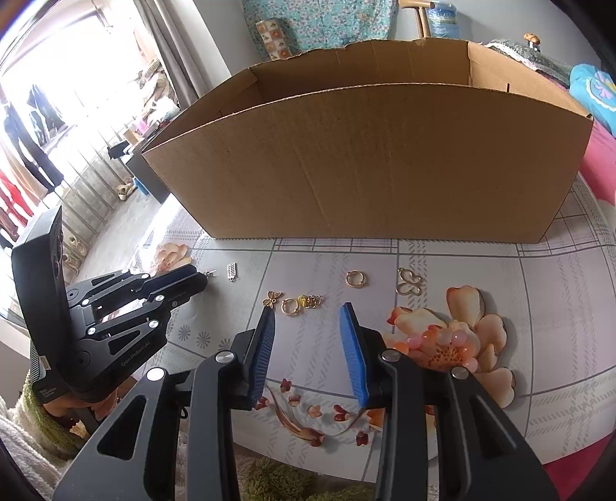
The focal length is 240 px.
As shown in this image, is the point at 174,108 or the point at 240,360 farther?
the point at 174,108

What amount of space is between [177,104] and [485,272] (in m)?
2.067

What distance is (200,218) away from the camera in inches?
7.83

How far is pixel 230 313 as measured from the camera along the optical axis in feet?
0.573

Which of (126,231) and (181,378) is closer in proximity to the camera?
(181,378)

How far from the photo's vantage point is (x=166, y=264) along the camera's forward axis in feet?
0.762

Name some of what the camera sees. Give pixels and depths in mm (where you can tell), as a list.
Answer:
- yellow trinket [310,301]: 159 mm
- pink bead bracelet [437,339]
- butterfly charm [272,298]: 171 mm

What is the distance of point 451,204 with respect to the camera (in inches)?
4.70

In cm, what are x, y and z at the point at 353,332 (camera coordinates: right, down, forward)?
(2.0, 3.2, 9.4)

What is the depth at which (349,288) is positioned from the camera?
0.157 m

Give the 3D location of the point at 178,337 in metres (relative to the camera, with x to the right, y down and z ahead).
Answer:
(-0.110, 0.071, 0.176)

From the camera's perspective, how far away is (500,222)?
116mm

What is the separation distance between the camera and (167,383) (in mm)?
64

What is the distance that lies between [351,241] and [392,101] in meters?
0.112

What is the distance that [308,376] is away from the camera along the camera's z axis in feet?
0.433

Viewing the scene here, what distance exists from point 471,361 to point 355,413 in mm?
74

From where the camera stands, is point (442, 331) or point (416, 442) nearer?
point (416, 442)

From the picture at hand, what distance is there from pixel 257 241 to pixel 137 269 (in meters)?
0.177
